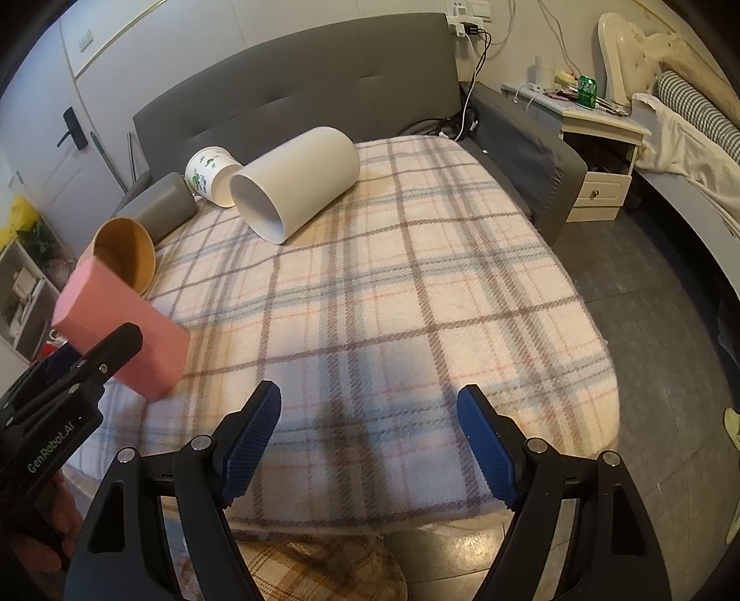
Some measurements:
<question>Distance of the surface at x=224, y=116 relative to the surface at x=401, y=127?</question>
<answer>about 58 cm</answer>
<question>Who's farther from the camera here, the surface at x=424, y=311 or the surface at x=389, y=175?</question>
<answer>the surface at x=389, y=175</answer>
<question>quick q: the surface at x=224, y=116 under 50 cm from the cam?</question>
<answer>no</answer>
<question>In terms of depth, which comes first from the camera: the surface at x=524, y=423 or the surface at x=401, y=127?</question>
<answer>the surface at x=524, y=423</answer>
